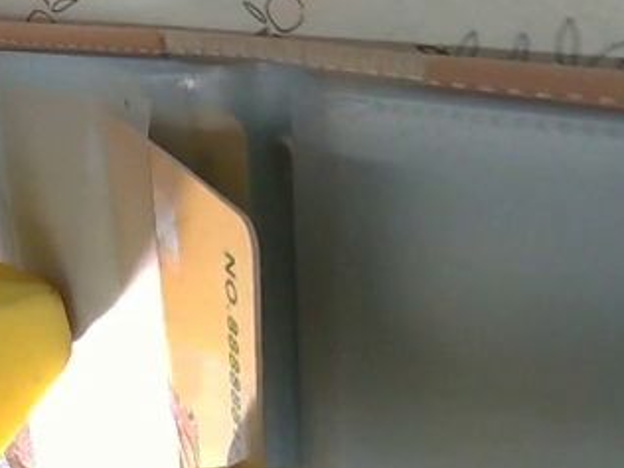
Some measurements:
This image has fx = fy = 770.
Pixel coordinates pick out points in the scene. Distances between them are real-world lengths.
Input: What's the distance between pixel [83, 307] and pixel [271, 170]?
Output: 6 cm
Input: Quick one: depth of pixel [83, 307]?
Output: 14 cm
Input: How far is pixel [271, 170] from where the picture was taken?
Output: 11 cm
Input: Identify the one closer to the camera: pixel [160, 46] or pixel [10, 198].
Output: Pixel [160, 46]
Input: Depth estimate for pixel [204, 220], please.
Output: 10 cm
